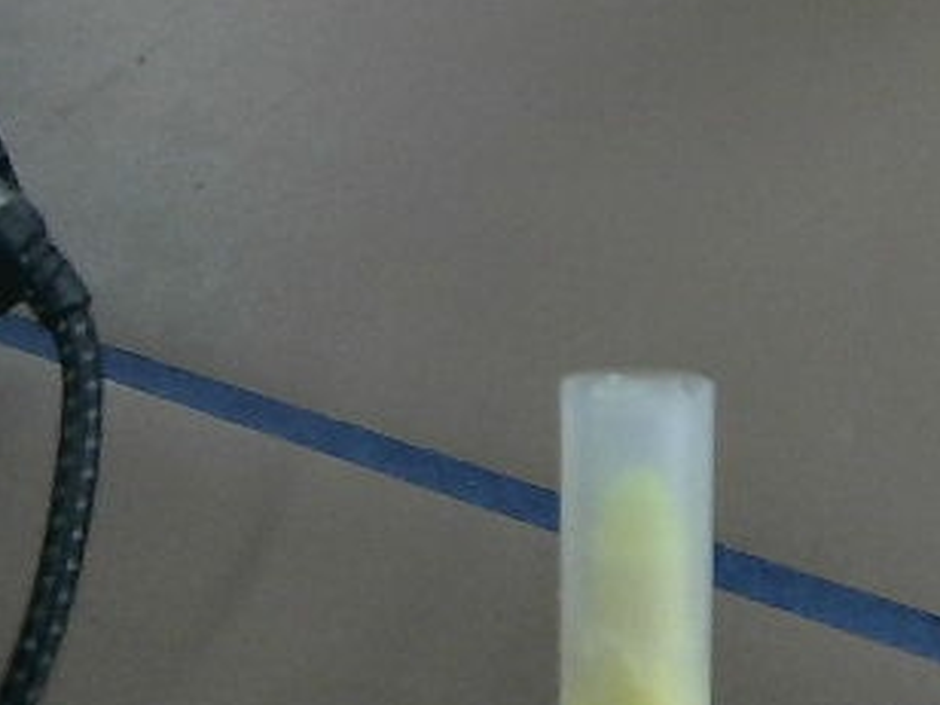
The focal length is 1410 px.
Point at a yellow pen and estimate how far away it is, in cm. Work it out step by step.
Pixel: (639, 437)
Edges: (563, 634), (709, 634)
Span in the image = 709 - 563 = 146 px
Real span: about 1.4 cm
Distance = focal length * real span / span in the image = 1410 * 1.4 / 146 = 13.5 cm
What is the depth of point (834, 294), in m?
0.36
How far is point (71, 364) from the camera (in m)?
0.19
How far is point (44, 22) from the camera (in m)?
0.52
